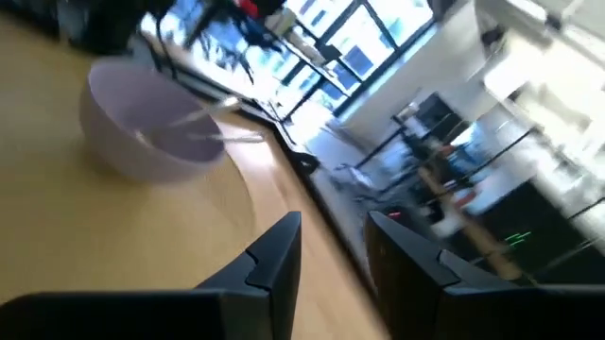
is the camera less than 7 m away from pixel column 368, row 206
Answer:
yes
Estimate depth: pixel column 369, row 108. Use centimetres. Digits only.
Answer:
513.8
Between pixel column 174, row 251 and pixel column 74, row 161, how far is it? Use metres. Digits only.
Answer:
0.128
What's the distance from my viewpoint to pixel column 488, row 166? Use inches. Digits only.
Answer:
155.5
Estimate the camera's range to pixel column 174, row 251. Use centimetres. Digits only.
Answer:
30.3
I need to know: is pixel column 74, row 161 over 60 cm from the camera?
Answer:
no
